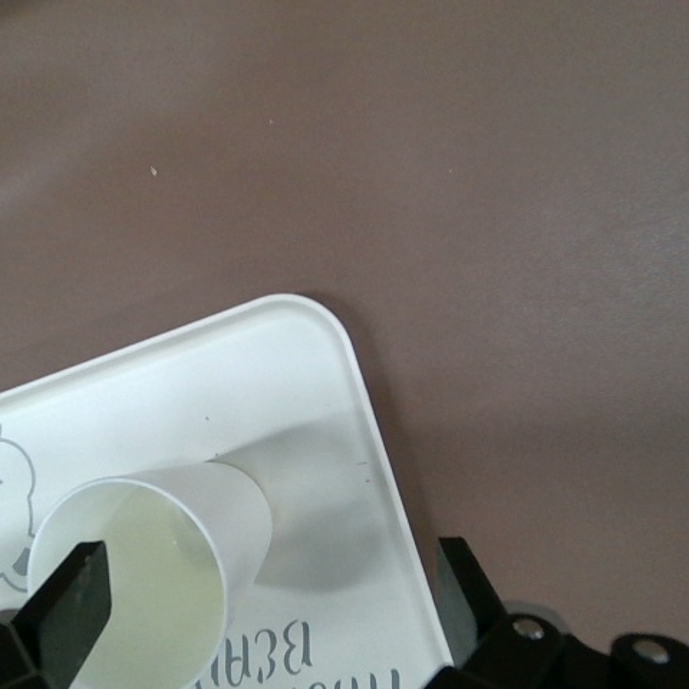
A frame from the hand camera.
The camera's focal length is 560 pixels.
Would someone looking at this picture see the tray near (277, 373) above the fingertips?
Yes

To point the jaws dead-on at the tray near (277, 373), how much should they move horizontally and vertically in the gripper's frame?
3 mm to the left / 35 mm up

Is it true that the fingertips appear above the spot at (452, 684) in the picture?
Yes

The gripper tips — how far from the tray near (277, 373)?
About 108 mm

